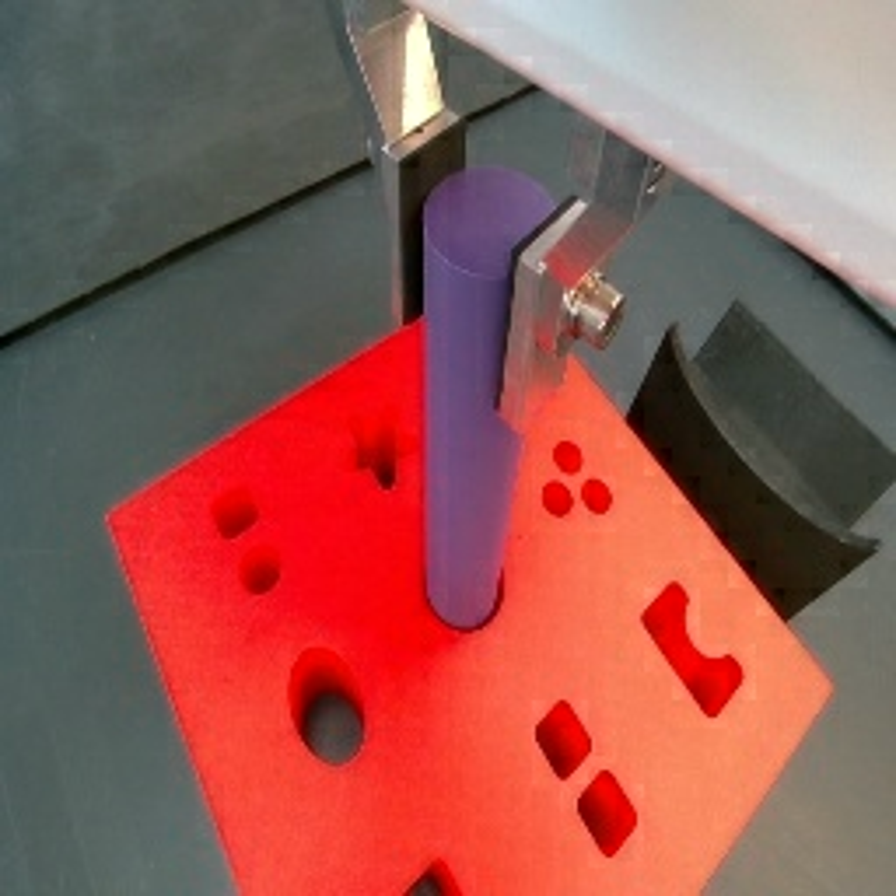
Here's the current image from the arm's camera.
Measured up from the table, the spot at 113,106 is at 6.0 centimetres.
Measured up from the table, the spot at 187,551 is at 4.9 centimetres.
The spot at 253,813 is 5.0 centimetres above the table.
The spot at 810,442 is 1.7 centimetres above the table.
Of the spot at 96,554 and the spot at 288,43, the spot at 288,43 is higher.
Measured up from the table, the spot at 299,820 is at 5.0 centimetres.
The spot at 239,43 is 6.7 centimetres above the table.
